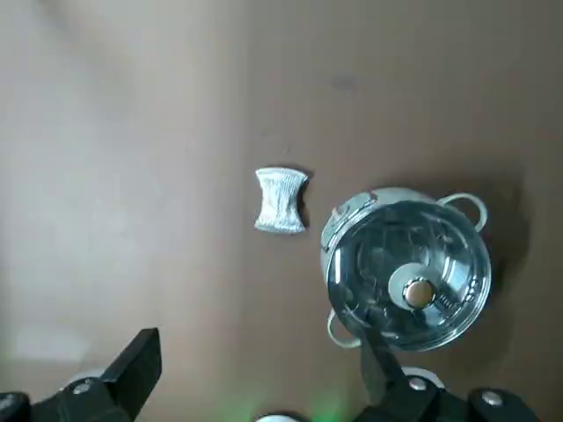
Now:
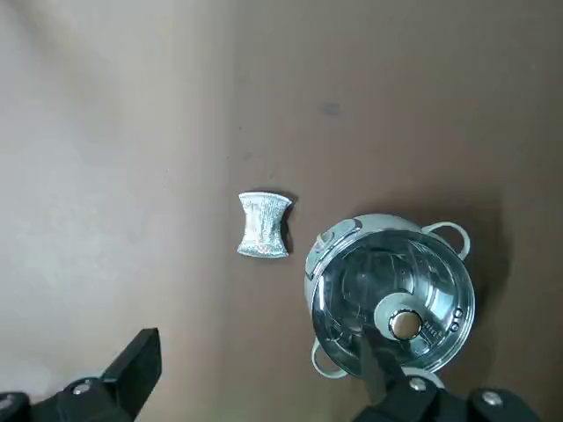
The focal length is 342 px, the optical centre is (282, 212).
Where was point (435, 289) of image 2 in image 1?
[450, 261]
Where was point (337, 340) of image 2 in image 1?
[353, 311]
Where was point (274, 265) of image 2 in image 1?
[290, 238]
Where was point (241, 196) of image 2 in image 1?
[258, 172]
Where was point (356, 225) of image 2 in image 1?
[371, 198]
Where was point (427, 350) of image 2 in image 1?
[442, 321]
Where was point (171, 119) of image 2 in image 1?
[186, 97]
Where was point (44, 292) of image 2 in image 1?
[72, 267]
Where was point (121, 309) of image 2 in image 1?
[144, 283]
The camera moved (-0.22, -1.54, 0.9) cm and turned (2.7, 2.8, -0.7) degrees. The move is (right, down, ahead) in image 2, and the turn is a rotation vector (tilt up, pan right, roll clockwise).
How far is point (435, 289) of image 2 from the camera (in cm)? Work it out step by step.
Match in image 1: (450, 261)
Lens distortion: small
Without the rotation = (450, 261) rotated by (-2.7, -2.8, 0.7) degrees = (430, 278)
Disparity in y = 278 - 289 = -11 px
Pixels from centre = 278 - 212 = 66 px
Depth = (focal length × move down - pixels from centre × move ahead) / disparity = (342 × (-1.54) - 66 × 0.9) / (-11) = (-526.68 - 59.4) / (-11) = -586.08 / (-11) = 53.3 cm
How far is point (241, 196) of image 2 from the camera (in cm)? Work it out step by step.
Match in image 1: (258, 172)
Lens distortion: small
Without the rotation = (258, 172) rotated by (-2.7, -2.8, 0.7) degrees = (242, 188)
Disparity in y = 188 - 196 = -8 px, too small to triangulate
Depth by eye ≈ 61.8 cm
